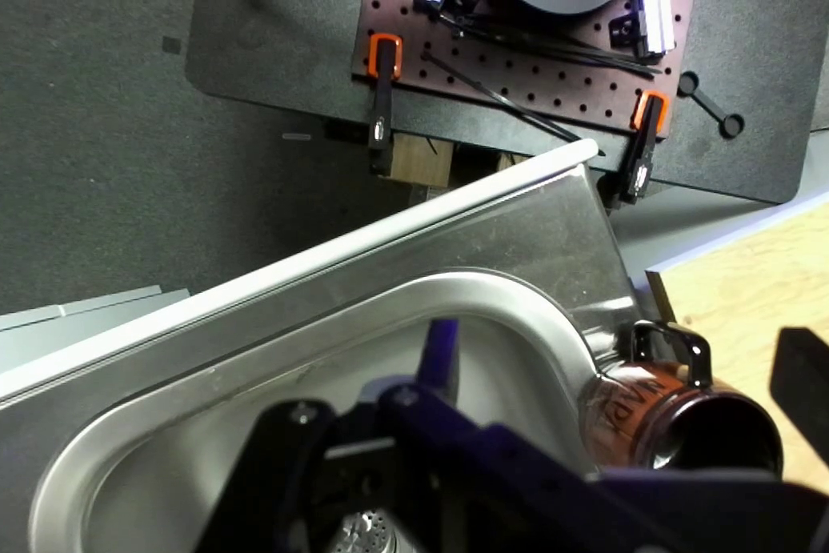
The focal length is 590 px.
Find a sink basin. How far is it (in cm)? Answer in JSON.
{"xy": [135, 477], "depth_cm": 43.7}
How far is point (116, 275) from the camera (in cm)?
124.5
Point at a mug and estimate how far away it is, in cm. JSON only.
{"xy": [666, 418], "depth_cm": 32.8}
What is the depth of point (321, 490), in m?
0.10
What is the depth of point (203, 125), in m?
1.24
